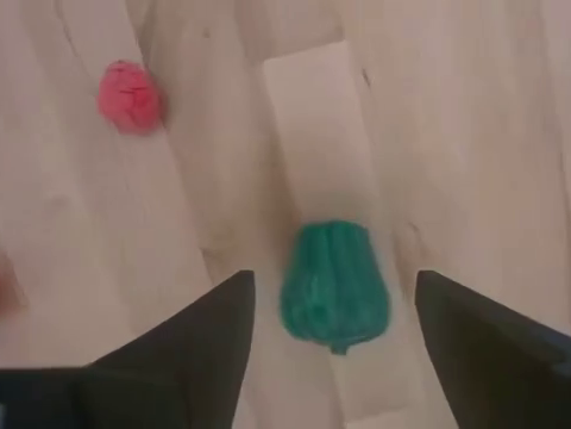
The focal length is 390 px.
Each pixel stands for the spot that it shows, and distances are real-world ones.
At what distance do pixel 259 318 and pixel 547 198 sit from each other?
0.157 metres

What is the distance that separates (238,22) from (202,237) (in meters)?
0.102

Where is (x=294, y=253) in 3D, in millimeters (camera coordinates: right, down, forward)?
(5, 19, 192)

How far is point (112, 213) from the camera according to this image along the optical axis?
0.191m

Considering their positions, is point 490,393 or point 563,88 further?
point 563,88

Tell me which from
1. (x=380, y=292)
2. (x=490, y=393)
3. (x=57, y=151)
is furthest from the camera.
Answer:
(x=57, y=151)

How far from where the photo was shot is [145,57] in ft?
0.589

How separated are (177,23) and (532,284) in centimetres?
21.6

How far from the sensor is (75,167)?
7.41 inches

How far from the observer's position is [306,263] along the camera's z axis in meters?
0.165

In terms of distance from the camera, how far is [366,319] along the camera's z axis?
0.527ft

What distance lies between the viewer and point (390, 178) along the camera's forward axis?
0.185 metres

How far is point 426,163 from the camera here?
184mm

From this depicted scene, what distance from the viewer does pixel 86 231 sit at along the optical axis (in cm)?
19.3

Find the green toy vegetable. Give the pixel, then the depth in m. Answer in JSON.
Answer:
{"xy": [332, 290], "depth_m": 0.159}

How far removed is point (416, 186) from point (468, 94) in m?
0.049

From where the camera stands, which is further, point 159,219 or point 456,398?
point 159,219

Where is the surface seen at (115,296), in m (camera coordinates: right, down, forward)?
(-0.085, 0.041, 0.198)
